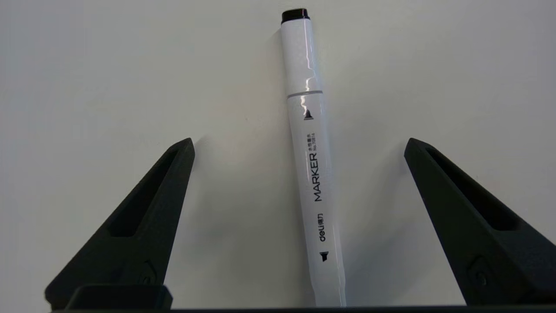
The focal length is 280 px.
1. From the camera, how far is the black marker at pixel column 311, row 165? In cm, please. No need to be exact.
12 cm
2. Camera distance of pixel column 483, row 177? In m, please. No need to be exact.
0.13 m
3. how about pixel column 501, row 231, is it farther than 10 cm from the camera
no
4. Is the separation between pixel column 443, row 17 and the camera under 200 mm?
yes
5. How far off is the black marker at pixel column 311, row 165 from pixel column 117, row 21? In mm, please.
116 mm
